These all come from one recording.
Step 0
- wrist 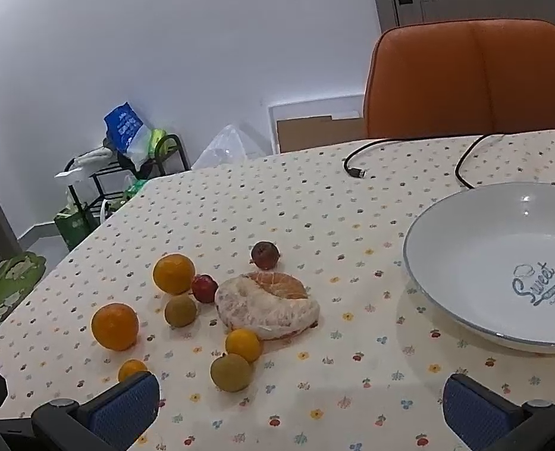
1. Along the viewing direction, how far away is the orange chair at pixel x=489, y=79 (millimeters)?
688 mm
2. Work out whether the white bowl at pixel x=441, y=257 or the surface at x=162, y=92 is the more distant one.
the surface at x=162, y=92
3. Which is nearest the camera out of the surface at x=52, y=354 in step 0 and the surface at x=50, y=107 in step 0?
the surface at x=52, y=354 in step 0
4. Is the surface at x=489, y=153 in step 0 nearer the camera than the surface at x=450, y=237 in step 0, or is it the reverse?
the surface at x=450, y=237 in step 0
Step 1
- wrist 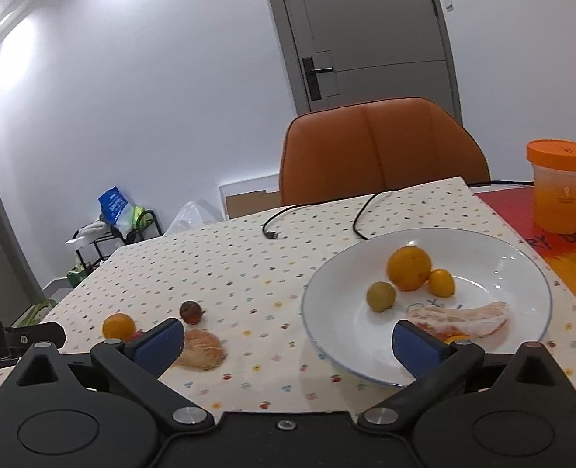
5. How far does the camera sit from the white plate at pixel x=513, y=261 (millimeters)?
244 mm
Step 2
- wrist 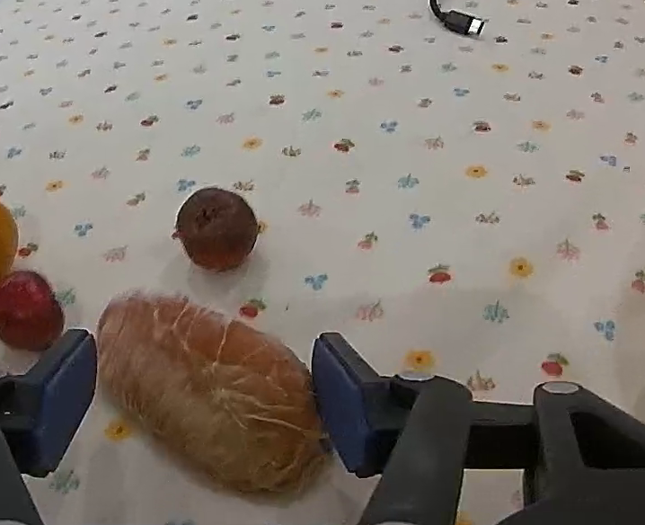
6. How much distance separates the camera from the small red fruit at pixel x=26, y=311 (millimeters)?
176 mm
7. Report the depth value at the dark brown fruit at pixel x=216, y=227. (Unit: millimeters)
201 mm
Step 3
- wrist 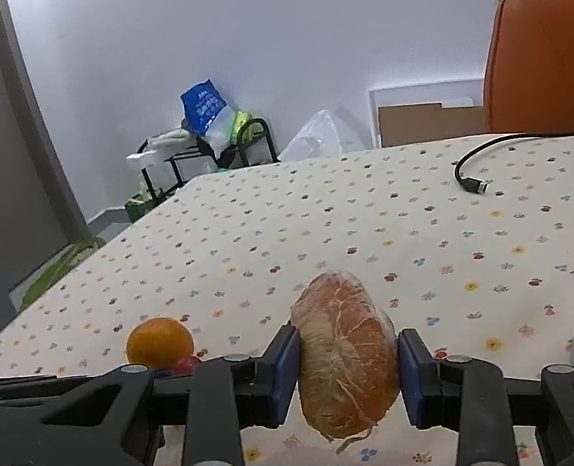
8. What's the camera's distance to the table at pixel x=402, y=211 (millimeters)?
358 mm
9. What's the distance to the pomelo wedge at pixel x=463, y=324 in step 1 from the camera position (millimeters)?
205 mm
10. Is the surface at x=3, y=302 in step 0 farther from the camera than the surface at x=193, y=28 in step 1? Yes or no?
yes
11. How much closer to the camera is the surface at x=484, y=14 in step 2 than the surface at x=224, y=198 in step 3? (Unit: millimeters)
156 mm
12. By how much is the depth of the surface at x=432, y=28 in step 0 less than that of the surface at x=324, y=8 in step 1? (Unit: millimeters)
692 mm
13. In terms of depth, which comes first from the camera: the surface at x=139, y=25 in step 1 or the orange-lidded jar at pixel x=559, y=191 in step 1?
the orange-lidded jar at pixel x=559, y=191 in step 1
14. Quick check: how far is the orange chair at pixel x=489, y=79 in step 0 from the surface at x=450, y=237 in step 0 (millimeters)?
489 mm
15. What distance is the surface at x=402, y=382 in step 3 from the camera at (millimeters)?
116 mm
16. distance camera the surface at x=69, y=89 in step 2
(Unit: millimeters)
315 mm
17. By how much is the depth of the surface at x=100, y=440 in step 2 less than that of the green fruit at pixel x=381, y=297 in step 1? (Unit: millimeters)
105 mm
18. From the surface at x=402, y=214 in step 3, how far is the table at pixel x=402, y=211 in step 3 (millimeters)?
3 mm
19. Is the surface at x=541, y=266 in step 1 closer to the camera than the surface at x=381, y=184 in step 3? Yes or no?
yes
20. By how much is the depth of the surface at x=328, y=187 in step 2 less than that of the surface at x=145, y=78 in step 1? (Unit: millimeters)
1374 mm
